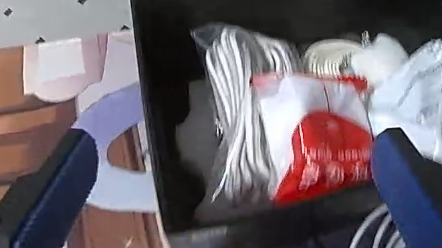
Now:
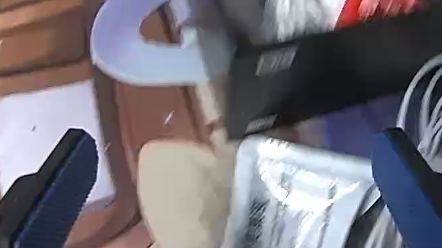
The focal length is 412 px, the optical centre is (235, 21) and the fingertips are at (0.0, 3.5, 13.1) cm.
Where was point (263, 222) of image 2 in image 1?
out of view
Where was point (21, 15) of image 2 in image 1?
out of view
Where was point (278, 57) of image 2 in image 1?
[210, 232]
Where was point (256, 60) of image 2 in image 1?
[189, 235]
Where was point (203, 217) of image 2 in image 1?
out of view
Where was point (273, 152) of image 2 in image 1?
out of view
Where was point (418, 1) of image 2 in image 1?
[373, 153]
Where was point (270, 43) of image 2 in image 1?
[208, 211]
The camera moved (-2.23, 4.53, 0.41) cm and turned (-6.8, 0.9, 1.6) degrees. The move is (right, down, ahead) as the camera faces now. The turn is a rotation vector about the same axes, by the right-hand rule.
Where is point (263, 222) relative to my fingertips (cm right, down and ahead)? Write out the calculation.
Same point in image 1: out of view, so can't triangulate
Estimated depth ≈ 15.3 cm
Right of the camera ≈ 1.2 cm
Down from the camera ≈ 8.2 cm
Offset = (right, down, depth) − fingertips = (1.2, 8.2, 15.3) − (0.0, 3.5, 13.1) = (1.2, 4.7, 2.2) cm
Between the fingers? no
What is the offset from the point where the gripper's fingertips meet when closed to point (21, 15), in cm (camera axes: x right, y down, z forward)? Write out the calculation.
Same point in image 1: out of view, so can't triangulate
Estimated depth ≈ 21.6 cm
Right of the camera ≈ -12.4 cm
Down from the camera ≈ -0.4 cm
Offset = (right, down, depth) − fingertips = (-12.4, -0.4, 21.6) − (0.0, 3.5, 13.1) = (-12.4, -3.9, 8.5) cm
Between the fingers? no
